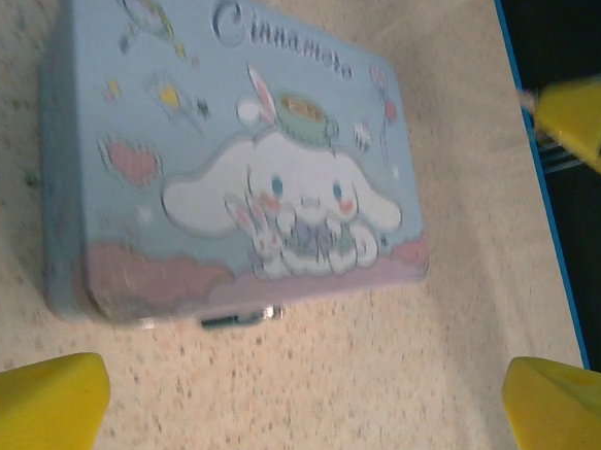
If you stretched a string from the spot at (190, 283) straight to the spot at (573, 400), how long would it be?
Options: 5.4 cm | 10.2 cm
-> 10.2 cm
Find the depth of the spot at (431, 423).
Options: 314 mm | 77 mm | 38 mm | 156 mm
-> 314 mm
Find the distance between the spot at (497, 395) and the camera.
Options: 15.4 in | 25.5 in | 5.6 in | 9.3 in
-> 15.4 in
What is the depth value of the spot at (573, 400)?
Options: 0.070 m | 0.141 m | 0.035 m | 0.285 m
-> 0.070 m
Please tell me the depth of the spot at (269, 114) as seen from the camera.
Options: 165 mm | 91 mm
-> 165 mm
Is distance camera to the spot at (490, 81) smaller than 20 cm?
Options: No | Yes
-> No
